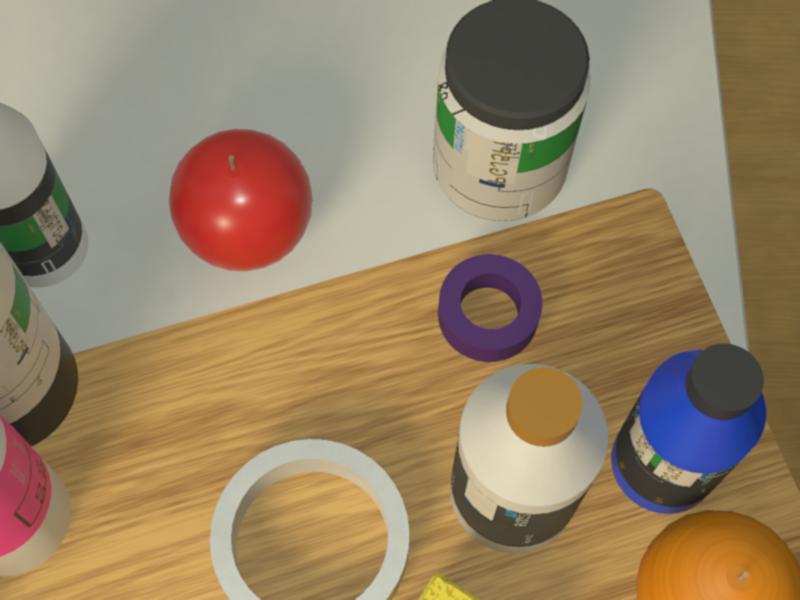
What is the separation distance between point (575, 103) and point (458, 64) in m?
0.06

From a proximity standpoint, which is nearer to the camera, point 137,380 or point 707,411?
point 707,411

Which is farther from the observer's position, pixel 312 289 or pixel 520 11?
pixel 312 289

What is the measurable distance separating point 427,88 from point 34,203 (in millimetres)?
243

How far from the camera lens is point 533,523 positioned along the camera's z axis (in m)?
0.55

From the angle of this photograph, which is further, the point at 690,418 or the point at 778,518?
the point at 778,518

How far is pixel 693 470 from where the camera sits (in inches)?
21.58

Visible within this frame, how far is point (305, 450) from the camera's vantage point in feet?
2.00

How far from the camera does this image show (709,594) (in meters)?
0.54

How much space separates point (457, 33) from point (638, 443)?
217 mm

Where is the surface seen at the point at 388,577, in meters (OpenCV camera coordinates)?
(-0.005, 0.132, 0.585)

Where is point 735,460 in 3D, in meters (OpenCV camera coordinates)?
(0.148, 0.071, 0.540)

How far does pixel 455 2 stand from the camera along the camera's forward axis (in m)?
0.75

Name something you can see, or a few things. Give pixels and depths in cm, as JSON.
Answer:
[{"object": "bottle", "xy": [526, 456], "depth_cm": 51.0}, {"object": "jar", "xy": [509, 108], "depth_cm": 58.8}]

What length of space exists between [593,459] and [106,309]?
28.6 cm

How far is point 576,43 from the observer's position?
603 millimetres

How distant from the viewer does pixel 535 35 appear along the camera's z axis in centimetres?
60.4

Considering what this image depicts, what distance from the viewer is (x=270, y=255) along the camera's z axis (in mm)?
637
